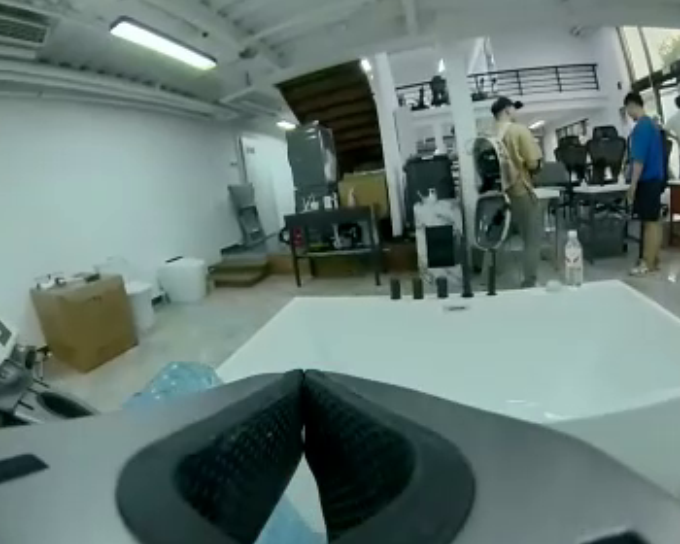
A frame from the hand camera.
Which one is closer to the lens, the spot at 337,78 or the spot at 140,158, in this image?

The spot at 140,158

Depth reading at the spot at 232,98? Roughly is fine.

344 cm

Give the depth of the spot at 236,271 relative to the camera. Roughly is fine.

395 cm

